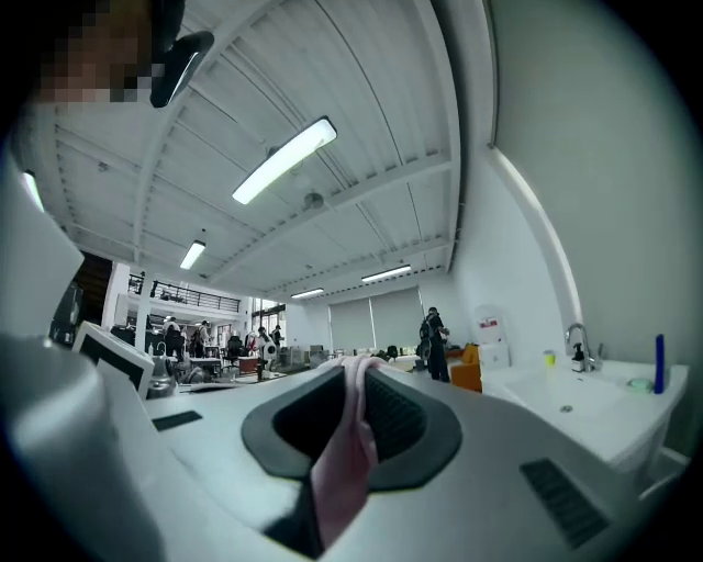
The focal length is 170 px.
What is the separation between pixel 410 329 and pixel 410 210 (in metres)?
3.814

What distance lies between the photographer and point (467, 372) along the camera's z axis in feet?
6.620

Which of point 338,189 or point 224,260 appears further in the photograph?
point 224,260

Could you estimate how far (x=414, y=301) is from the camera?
5.092m

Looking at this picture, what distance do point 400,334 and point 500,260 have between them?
163.87 inches

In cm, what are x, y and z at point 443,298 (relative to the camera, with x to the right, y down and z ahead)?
(263.6, 30.1, 452.2)

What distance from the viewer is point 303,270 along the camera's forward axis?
4081 millimetres

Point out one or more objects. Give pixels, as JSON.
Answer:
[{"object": "cloth", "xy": [348, 446]}]

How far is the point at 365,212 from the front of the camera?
91.91 inches

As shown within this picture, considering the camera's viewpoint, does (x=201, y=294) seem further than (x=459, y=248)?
Yes

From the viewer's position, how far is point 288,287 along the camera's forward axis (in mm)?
4875

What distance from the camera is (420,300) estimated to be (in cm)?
499.8

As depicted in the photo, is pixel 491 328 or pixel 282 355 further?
pixel 282 355

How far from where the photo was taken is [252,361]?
3.911 meters

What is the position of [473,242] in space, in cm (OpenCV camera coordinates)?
(178.9, -68.4, 209.9)

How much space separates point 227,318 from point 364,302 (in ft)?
16.398

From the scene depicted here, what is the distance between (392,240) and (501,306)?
2.198 m

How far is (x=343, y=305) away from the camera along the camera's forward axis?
5997 mm
